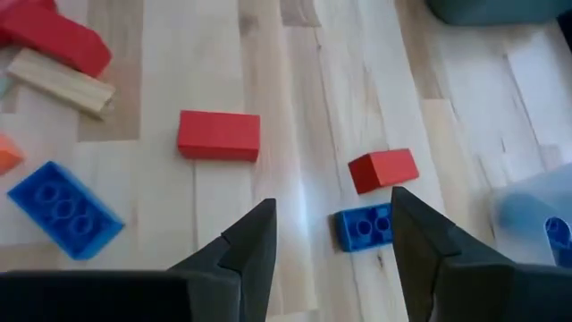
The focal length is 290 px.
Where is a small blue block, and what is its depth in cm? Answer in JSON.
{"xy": [364, 226], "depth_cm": 22.8}
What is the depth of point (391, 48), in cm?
30.7
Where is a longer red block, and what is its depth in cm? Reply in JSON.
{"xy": [219, 135], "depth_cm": 21.6}
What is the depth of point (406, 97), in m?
0.293
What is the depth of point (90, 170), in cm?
22.1
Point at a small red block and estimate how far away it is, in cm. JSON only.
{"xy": [382, 170], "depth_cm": 24.2}
